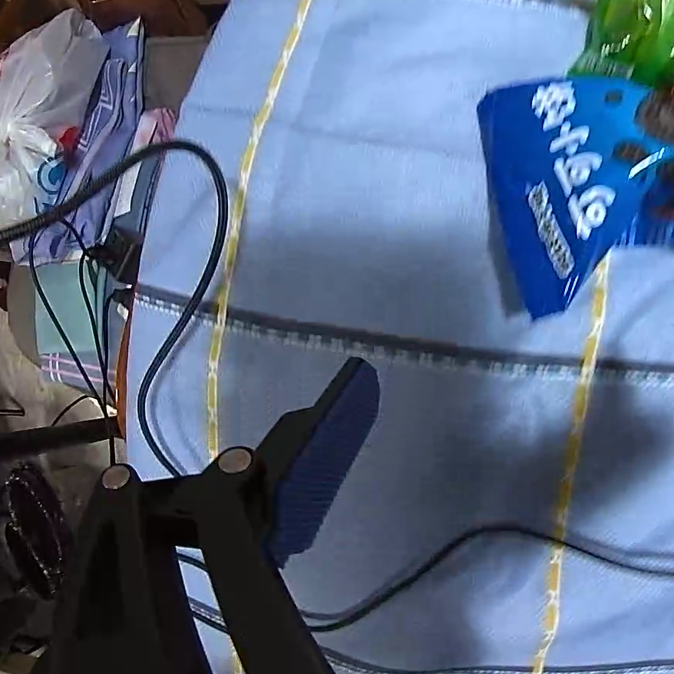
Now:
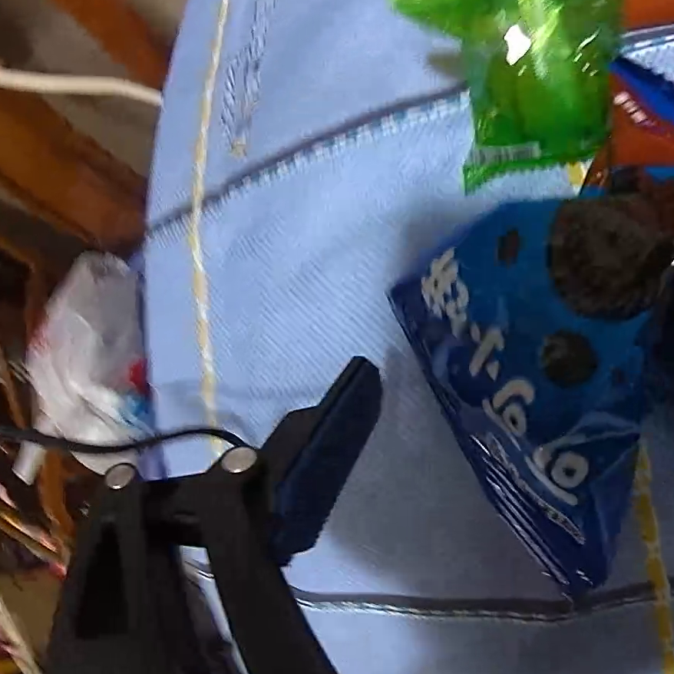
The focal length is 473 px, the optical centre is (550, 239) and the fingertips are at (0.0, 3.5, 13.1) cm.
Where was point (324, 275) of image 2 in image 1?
[427, 70]
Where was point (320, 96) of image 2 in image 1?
out of view
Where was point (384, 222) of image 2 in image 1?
[492, 55]
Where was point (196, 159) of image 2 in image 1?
out of view
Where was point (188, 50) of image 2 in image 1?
out of view
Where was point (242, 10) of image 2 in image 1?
out of view
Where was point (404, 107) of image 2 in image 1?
out of view
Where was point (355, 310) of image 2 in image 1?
[441, 100]
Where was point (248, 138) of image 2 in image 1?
out of view
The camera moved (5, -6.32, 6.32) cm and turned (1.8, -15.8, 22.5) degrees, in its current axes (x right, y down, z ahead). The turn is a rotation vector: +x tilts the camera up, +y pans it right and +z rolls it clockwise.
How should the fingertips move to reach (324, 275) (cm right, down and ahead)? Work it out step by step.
In image 1: (427, 70)
Lens distortion: large, but it has little effect on this depth
Corrected for the turn = (427, 70) rotated by (-1.8, 15.8, -22.5) degrees = (509, 126)
Parallax in x = 509 - 324 = 185 px
Pixels from centre = 509 - 550 = -41 px
Depth = (focal length * move right - pixels from centre * move ahead) / parallax = (473 * 5 - (-41) * 6.32) / 185 = (2365 - (-259.12)) / 185 = 2624.12 / 185 = 14.2 cm
Right of the camera ~ -7.4 cm
Down from the camera ~ 1.2 cm
Offset = (right, down, depth) - fingertips = (-7.4, 1.2, 14.2) - (0.0, 3.5, 13.1) = (-7.4, -2.3, 1.1) cm
If I closed now, would that point be between the fingertips? no
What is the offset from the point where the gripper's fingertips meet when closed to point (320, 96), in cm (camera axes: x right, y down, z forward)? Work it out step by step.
In image 1: out of view, so can't triangulate
Estimated depth ~ 15.3 cm
Right of the camera ~ -8.4 cm
Down from the camera ~ -5.2 cm
Offset = (right, down, depth) - fingertips = (-8.4, -5.2, 15.3) - (0.0, 3.5, 13.1) = (-8.4, -8.7, 2.2) cm
If I closed now, would that point be between the fingertips? no
